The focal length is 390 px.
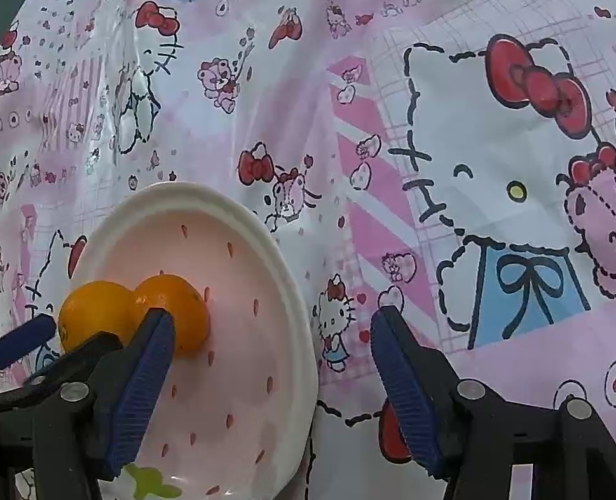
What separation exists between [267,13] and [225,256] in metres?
0.168

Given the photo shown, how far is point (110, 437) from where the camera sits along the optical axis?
66mm

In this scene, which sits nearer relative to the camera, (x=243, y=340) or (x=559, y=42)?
(x=559, y=42)

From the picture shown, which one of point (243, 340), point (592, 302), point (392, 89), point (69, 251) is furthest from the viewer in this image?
point (69, 251)

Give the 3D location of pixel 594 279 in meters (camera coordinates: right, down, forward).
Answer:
(0.112, 0.014, 0.123)

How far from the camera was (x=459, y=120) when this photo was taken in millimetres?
157

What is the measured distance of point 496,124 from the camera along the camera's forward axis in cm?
15.0

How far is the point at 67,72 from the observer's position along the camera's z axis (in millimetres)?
324

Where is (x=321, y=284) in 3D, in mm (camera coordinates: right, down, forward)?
(6, 15, 173)

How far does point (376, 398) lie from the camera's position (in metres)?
0.151

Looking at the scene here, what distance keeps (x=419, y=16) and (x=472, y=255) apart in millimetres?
129

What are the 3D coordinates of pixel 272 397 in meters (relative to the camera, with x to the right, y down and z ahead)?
(-0.016, 0.072, 0.182)

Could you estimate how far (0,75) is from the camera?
0.317 m

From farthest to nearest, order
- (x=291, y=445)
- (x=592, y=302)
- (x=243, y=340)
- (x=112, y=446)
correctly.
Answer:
(x=243, y=340)
(x=291, y=445)
(x=592, y=302)
(x=112, y=446)

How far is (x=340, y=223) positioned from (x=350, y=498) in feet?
0.397

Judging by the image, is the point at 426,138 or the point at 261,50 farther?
the point at 261,50

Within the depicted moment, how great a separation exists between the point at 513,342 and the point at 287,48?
0.190 meters

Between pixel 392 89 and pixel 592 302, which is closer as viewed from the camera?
pixel 592 302

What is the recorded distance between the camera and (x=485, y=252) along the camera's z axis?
5.79 inches

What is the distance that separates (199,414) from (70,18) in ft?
1.483

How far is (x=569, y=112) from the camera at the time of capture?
5.30 inches

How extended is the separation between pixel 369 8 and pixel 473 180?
12.9 centimetres

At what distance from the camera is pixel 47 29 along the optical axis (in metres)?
0.342
